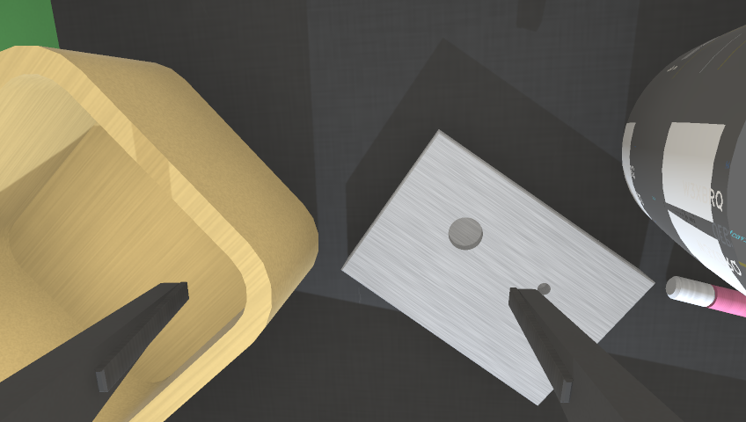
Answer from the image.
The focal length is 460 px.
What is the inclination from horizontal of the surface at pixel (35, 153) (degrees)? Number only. 90
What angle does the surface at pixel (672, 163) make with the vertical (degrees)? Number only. 3
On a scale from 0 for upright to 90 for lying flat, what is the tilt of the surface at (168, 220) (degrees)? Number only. 90
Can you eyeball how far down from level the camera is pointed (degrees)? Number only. 75
